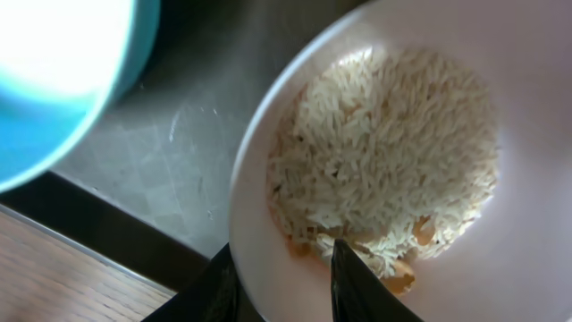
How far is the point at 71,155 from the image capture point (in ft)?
0.376

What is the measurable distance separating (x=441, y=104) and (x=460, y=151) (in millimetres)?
21

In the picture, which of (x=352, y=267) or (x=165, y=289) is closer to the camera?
(x=352, y=267)

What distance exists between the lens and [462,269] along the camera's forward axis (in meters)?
0.119

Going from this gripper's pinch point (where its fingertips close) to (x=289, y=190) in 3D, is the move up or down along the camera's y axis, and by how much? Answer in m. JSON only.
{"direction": "up", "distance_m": 0.023}

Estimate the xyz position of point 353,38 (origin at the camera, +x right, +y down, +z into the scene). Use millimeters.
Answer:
(22, -38, 91)

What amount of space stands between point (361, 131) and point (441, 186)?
4.2 cm

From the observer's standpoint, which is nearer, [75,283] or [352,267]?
[352,267]

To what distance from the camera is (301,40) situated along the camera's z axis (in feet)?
0.347

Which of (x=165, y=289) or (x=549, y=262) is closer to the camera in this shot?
(x=549, y=262)

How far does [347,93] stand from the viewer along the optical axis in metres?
0.102

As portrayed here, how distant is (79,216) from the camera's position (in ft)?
0.402

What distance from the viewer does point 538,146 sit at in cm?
10.4

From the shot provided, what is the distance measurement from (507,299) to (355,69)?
102 millimetres

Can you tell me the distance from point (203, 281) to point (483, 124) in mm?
112

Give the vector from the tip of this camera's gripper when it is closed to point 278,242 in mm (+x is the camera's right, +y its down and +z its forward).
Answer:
(-2, -4, 12)

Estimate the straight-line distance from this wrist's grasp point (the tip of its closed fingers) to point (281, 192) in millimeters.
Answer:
26

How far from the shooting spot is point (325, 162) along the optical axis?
0.350 feet

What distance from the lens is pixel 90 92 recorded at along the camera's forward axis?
0.104 metres

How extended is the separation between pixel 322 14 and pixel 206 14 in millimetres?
41

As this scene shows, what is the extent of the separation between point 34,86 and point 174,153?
0.175ft

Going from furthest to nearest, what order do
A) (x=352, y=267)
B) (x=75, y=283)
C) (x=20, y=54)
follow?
(x=75, y=283), (x=20, y=54), (x=352, y=267)

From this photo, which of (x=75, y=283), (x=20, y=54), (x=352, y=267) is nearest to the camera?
(x=352, y=267)

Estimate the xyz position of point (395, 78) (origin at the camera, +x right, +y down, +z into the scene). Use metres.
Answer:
(0.039, -0.029, 0.101)

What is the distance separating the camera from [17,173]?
0.244ft

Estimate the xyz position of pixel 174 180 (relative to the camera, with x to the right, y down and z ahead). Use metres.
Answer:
(-0.045, 0.009, 0.120)

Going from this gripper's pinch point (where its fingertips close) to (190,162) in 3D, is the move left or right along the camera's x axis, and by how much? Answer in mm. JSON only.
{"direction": "left", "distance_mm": 37}
